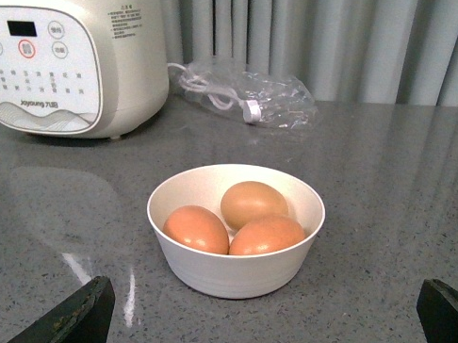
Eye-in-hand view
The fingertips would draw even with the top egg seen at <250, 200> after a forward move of 0.16 m.
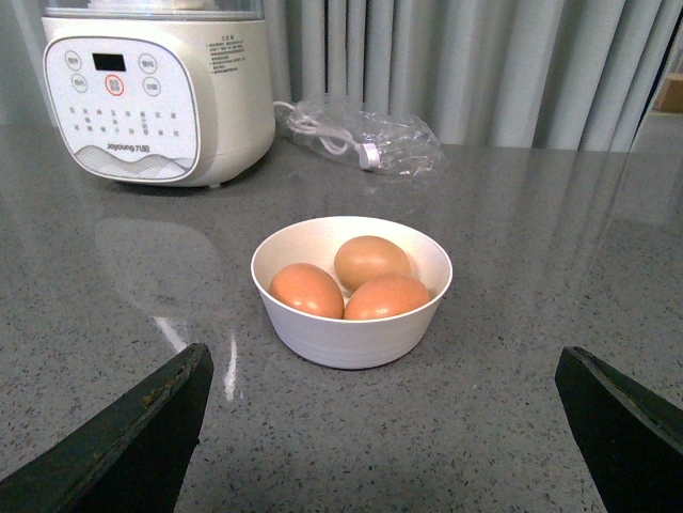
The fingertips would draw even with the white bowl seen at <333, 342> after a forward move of 0.09 m.
